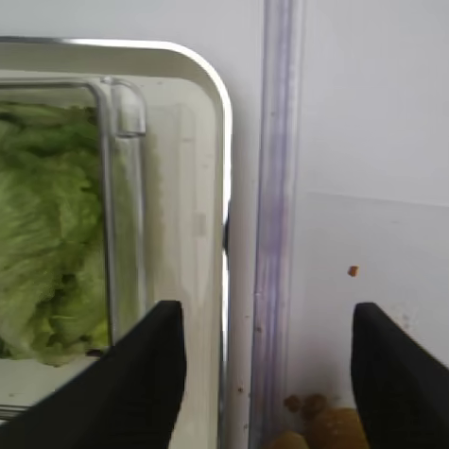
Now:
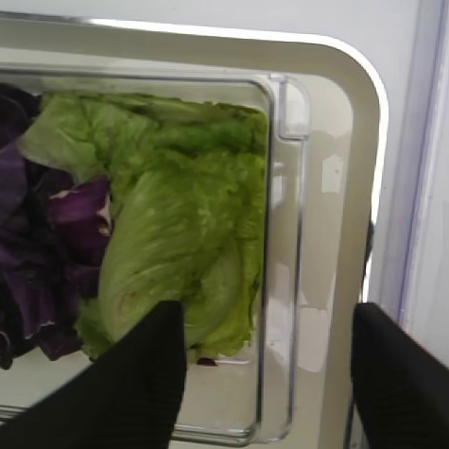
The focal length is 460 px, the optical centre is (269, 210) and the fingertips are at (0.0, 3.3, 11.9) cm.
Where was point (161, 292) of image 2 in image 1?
[32, 287]
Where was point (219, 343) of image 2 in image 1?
[105, 334]
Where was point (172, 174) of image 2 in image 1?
[28, 174]
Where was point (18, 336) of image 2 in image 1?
out of view
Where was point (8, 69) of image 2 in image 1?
out of view
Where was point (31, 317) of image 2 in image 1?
out of view
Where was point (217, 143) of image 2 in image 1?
[76, 143]
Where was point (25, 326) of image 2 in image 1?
out of view
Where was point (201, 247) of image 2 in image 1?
[64, 241]
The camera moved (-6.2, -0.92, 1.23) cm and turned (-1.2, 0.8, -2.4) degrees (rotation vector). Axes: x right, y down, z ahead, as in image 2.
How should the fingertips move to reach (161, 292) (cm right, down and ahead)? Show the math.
Match in image 1: (32, 287)
Lens distortion: small
With the camera's turn undone = (32, 287) rotated by (1.2, -0.8, 2.4) degrees = (22, 268)
Disparity in x = 22 - 161 = -139 px
Pixels from centre = 22 - 269 = -247 px
Depth = (focal length · move right - pixels from centre · move ahead) / disparity = (460 · (-6.2) - (-247) · 1.23) / (-139) = (-2852 - (-303.81)) / (-139) = -2548.19 / (-139) = 18.3 cm
Right of the camera = (x - centre x) · depth / focal length = (161 - 269) · 18.3 / 460 = -4.3 cm
Down from the camera = (y - centre y) · depth / focal length = (292 - 210) · 18.3 / 460 = 3.3 cm
From the fingertips = (right, down, depth) - fingertips = (-4.3, 3.3, 18.3) - (0.0, 3.3, 11.9) = (-4.3, 0.0, 6.4) cm
If I closed now, would that point be between the fingertips? no
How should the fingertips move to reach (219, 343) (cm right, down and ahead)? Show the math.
Match in image 1: (105, 334)
Lens distortion: small
With the camera's turn undone = (105, 334) rotated by (1.2, -0.8, 2.4) degrees = (94, 317)
Disparity in x = 94 - 219 = -125 px
Pixels from centre = 94 - 269 = -175 px
Depth = (focal length · move right - pixels from centre · move ahead) / disparity = (460 · (-6.2) - (-175) · 1.23) / (-125) = (-2852 - (-215.25)) / (-125) = -2636.75 / (-125) = 21.1 cm
Right of the camera = (x - centre x) · depth / focal length = (219 - 269) · 21.1 / 460 = -2.3 cm
Down from the camera = (y - centre y) · depth / focal length = (343 - 210) · 21.1 / 460 = 6.1 cm
From the fingertips = (right, down, depth) - fingertips = (-2.3, 6.1, 21.1) - (0.0, 3.3, 11.9) = (-2.3, 2.8, 9.2) cm
If I closed now, would that point be between the fingertips? no
